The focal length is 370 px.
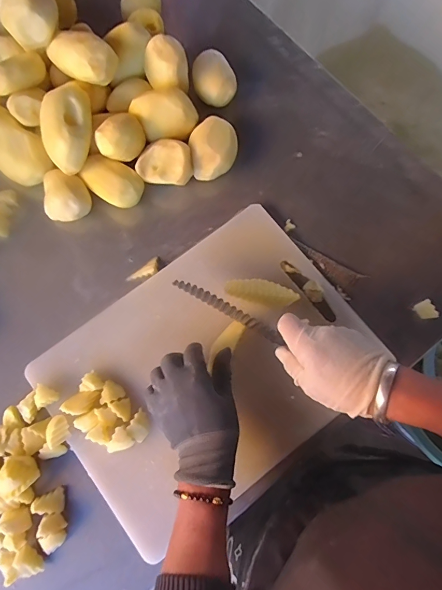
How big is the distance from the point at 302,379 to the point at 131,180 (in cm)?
33.6

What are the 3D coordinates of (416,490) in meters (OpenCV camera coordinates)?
(0.136, 0.137, 0.257)

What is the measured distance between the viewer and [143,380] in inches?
17.34

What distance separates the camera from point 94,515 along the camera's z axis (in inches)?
16.03

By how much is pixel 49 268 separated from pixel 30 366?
0.160 m

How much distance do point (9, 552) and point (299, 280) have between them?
0.468 metres

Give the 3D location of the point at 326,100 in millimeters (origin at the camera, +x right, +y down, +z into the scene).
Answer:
(161, -299, 614)

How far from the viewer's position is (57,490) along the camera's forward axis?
40.2 centimetres

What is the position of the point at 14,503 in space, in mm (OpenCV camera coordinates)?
(-234, 236, 388)

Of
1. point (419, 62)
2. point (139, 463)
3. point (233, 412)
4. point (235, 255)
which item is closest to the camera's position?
point (233, 412)

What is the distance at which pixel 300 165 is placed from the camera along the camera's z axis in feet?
1.843

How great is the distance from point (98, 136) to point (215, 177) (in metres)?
0.163

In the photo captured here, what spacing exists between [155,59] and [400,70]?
1.147 m

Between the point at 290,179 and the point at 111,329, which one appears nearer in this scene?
the point at 111,329

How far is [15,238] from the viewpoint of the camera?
0.523 meters

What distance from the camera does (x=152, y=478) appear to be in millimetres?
414

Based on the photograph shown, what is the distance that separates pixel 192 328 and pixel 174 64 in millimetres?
352

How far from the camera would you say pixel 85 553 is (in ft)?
1.295

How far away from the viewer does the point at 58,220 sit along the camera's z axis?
50.4cm

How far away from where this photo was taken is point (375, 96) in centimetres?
124.4

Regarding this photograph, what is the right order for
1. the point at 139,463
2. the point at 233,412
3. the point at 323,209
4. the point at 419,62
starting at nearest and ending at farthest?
the point at 233,412, the point at 139,463, the point at 323,209, the point at 419,62

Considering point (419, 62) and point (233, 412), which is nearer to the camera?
point (233, 412)

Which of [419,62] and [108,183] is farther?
[419,62]
